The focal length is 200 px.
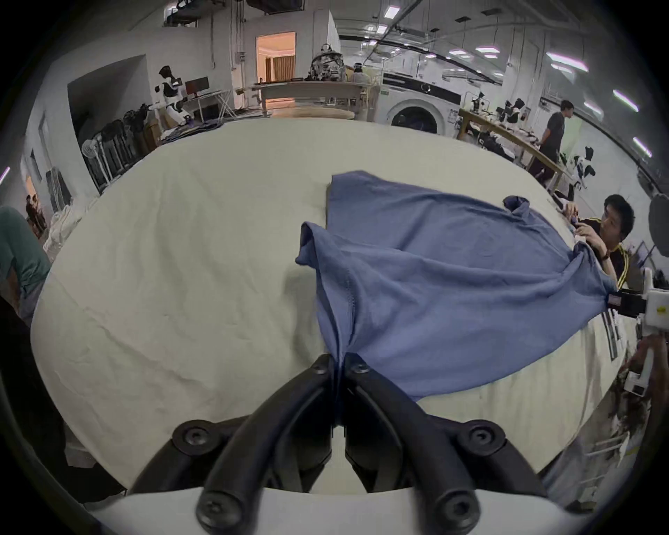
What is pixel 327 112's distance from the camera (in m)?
1.34

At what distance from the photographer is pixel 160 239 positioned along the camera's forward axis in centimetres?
22.8

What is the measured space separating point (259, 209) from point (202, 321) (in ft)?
0.59

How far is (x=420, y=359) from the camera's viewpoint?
16.1 centimetres

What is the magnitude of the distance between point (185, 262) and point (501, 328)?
402 millimetres

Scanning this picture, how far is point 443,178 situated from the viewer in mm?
411

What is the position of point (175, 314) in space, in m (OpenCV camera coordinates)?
(-0.177, 0.051, 0.171)

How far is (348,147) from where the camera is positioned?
46.7cm

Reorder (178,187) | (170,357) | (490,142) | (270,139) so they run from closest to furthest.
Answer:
(170,357)
(178,187)
(270,139)
(490,142)

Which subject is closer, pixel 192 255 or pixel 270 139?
pixel 192 255

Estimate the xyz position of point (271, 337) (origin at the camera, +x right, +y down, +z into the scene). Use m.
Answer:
(-0.060, 0.066, 0.176)

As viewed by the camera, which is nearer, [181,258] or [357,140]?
[181,258]

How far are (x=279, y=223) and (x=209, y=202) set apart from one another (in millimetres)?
148

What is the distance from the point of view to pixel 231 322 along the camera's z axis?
7.01 inches

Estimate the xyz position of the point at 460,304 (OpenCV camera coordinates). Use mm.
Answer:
(140, 41, 191)

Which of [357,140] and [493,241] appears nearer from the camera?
[493,241]

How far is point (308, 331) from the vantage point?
182mm

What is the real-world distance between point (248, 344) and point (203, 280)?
0.10 m

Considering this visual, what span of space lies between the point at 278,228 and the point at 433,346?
0.758ft

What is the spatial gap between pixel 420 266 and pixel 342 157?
0.34 meters

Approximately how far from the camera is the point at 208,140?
501 mm

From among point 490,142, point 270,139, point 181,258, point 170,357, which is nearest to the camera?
point 170,357

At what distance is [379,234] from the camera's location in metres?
0.24
